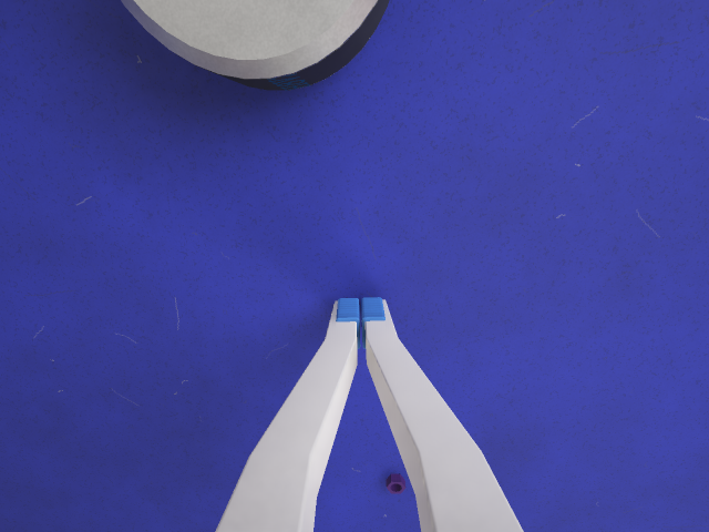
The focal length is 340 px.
**I need to know which is nearer the camera, the surface at [80, 419] or the surface at [644, 305].
[A] the surface at [644, 305]
[B] the surface at [80, 419]**
[A] the surface at [644, 305]

**What's the as-the-crow-flies distance from the surface at [227, 149] to the nut at [396, 483]?
[A] 0.195 meters
[B] 0.097 meters
[C] 0.785 meters
[D] 0.391 meters**
[A] 0.195 meters

**So how far away from us is the nut at [396, 483] in this picture?
[A] 0.313 meters
[B] 0.118 meters
[C] 0.072 meters
[D] 0.192 meters**
[D] 0.192 meters

**How distant is the surface at [73, 161] from the surface at [106, 318]?
[A] 0.202 meters
[B] 0.123 meters
[C] 0.075 meters
[D] 0.045 meters**
[C] 0.075 meters

**Checking: how far is the surface at [699, 173] from my camera right now?
[A] 0.084 meters
[B] 0.131 meters**
[B] 0.131 meters

**Given the surface at [106, 318] and the surface at [399, 78], return the one farther from the camera.
[A] the surface at [106, 318]
[B] the surface at [399, 78]**
[A] the surface at [106, 318]

**Looking at this photo, what's the depth of the surface at [73, 161]?
[A] 0.140 meters
[B] 0.286 meters**
[A] 0.140 meters

